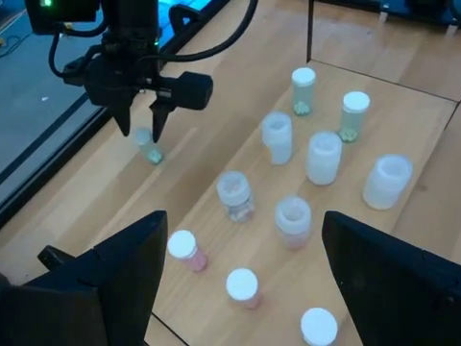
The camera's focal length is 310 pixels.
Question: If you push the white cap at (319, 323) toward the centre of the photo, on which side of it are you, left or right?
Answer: Right

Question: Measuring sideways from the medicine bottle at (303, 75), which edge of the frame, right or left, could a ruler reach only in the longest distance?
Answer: Left

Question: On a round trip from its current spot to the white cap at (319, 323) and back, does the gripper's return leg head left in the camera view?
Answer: Yes

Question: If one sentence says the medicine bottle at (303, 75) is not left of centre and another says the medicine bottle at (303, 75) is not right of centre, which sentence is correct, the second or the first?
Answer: The first

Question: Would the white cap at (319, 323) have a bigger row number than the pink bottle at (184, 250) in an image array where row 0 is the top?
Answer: Yes

